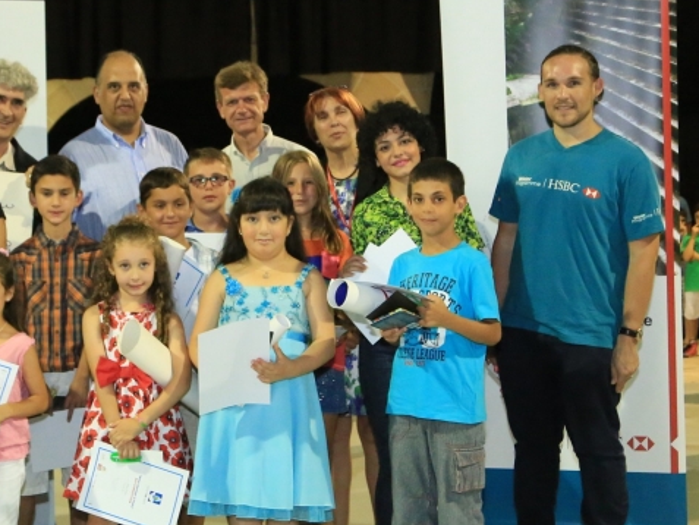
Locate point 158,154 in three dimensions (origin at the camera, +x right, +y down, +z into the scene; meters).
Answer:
(-0.77, -0.44, 4.68)

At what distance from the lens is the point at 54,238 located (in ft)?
12.9

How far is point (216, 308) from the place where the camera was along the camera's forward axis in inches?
140

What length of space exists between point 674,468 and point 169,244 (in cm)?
203

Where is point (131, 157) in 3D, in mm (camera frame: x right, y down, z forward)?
(-868, -418, 4579)

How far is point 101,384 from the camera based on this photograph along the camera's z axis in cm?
351

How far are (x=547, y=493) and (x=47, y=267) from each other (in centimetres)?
186

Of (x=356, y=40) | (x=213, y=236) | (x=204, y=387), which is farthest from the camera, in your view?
(x=356, y=40)

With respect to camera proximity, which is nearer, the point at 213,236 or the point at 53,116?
the point at 213,236

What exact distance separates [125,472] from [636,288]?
1728mm

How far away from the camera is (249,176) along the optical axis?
14.9ft

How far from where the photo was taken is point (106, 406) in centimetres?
349

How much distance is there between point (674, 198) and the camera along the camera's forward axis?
174 inches

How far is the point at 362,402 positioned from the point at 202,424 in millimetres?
696

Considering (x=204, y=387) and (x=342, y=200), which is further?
(x=342, y=200)

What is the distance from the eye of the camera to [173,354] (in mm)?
3533

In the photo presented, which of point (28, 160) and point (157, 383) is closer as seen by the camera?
point (157, 383)

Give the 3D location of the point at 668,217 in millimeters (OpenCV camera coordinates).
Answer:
(1156, -161, 4411)

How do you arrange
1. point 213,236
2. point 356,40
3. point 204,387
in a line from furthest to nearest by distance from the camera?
point 356,40
point 213,236
point 204,387

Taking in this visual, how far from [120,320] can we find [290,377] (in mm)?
567

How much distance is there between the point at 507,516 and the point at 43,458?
5.91 ft

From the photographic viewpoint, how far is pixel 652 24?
171 inches

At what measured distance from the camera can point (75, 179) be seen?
3912 millimetres
